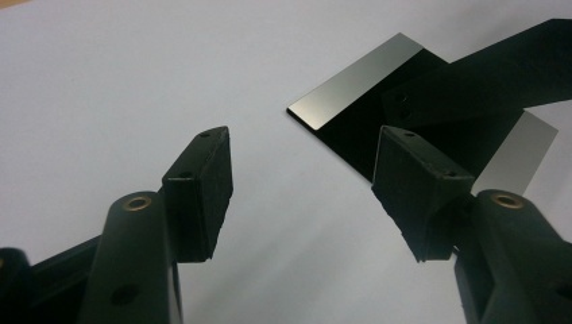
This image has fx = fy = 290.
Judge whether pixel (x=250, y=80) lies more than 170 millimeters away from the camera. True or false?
true
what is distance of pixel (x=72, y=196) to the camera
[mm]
about 165 millimeters
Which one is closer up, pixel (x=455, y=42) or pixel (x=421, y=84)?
pixel (x=421, y=84)
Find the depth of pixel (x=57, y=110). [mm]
about 197 millimeters
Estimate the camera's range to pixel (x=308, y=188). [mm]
about 187 millimeters
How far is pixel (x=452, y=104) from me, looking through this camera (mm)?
about 195 millimeters
